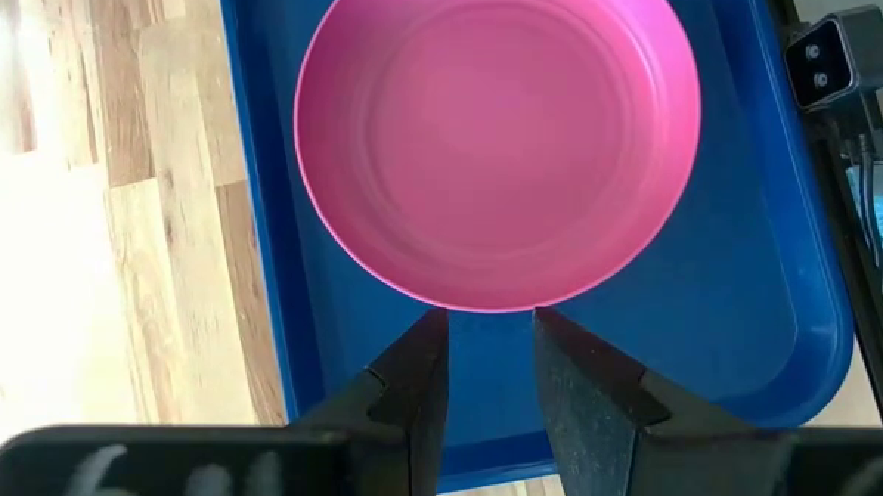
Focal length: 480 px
Ignoring sideways offset, the pink plate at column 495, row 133 is ahead of the fingertips along the gripper's axis by 9.7 inches.
